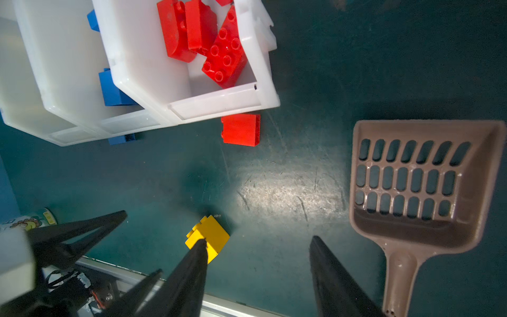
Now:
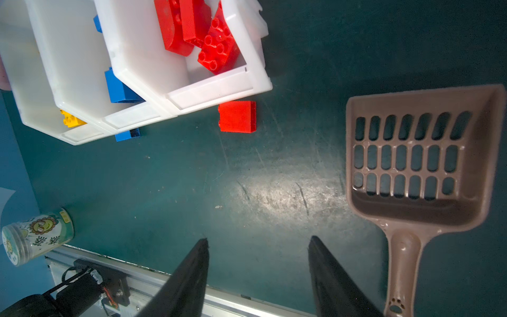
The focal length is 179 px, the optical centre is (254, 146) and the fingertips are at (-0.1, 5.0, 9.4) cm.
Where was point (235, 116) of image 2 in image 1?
[239, 128]
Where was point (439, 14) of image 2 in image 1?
[446, 45]
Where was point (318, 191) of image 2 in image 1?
[319, 206]
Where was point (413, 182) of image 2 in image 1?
[412, 203]
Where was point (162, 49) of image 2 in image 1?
[164, 55]
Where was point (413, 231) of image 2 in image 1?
[411, 251]
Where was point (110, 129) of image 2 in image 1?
[103, 133]
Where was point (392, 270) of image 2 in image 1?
[388, 285]
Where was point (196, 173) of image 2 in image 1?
[195, 181]
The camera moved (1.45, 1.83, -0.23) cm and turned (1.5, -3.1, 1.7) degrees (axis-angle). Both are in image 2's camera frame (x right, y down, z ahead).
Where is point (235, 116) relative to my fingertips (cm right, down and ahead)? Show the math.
In image 1: (239, 128)
Lens distortion: small
Corrected for the turn = (239, 128) rotated by (-1.5, 3.1, -1.7) degrees = (248, 133)
Parallax in y = 133 − 116 = 17 px
Pixels from centre = 133 − 146 = -13 px
Depth = (focal length × move down − pixels from centre × move ahead) / parallax = (179 × 1.83 − (-13) × (-0.23)) / 17 = (327.57 − 2.99) / 17 = 324.58 / 17 = 19.1 cm
Right of the camera = (x − centre x) × depth / focal length = (235 − 254) × 19.1 / 179 = -2.0 cm
Down from the camera = (y − centre y) × depth / focal length = (116 − 146) × 19.1 / 179 = -3.2 cm
From the fingertips = (right, down, depth) − fingertips = (-2.0, -3.2, 19.1) − (-0.1, 5.0, 9.4) = (-1.9, -8.2, 9.7) cm
Is that point where the fingertips would close? no
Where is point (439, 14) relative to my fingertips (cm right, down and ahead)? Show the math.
In image 1: (446, 45)
Lens distortion: small, but non-square pixels can throw off triangulation
Estimated depth ≈ 13.2 cm
Right of the camera ≈ 13.8 cm
Down from the camera ≈ -9.1 cm
From the fingertips = (right, down, depth) − fingertips = (13.8, -9.1, 13.2) − (-0.1, 5.0, 9.4) = (13.9, -14.1, 3.8) cm
Is that point where the fingertips would close? no
